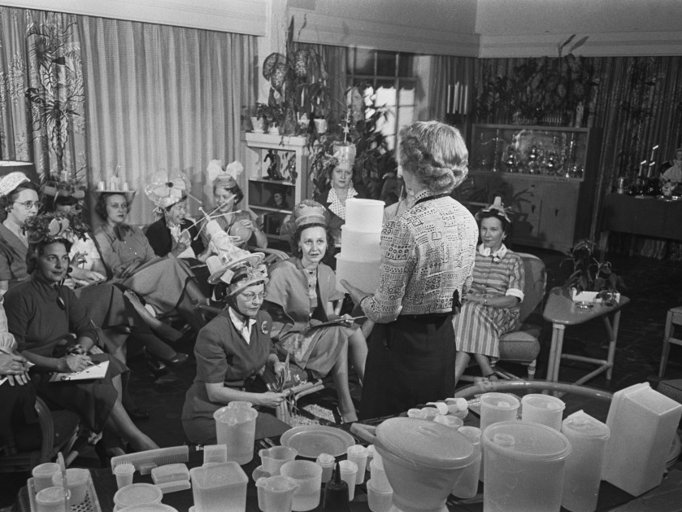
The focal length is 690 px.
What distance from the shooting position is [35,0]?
4.22m

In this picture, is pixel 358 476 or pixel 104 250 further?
pixel 104 250

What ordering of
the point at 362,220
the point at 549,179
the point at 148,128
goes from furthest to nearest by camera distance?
the point at 549,179, the point at 148,128, the point at 362,220

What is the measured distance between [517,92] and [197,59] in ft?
15.1

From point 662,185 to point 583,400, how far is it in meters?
5.80

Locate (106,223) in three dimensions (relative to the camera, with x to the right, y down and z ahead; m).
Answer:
(-1.46, -0.20, 4.31)

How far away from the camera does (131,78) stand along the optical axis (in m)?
4.97

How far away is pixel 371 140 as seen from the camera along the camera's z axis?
648cm

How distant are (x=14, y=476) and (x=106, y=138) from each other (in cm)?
255

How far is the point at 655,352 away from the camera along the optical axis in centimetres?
497

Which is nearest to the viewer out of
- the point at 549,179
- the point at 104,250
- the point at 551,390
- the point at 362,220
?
the point at 362,220

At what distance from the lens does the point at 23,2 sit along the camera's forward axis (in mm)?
4144

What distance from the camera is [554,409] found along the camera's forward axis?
65.7 inches

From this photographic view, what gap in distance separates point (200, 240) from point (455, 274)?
115 inches

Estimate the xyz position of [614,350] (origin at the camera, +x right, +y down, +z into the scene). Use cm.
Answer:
(173, 60, 440)

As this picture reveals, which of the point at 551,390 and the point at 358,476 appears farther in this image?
the point at 551,390

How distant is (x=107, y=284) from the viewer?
3.89 meters

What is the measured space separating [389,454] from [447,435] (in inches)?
4.6

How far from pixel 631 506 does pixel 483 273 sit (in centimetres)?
257

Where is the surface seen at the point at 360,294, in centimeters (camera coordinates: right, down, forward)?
(7, 13, 234)

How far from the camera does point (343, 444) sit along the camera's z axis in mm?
1847

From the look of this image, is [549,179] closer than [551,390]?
No

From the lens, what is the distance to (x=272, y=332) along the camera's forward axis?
3.65m
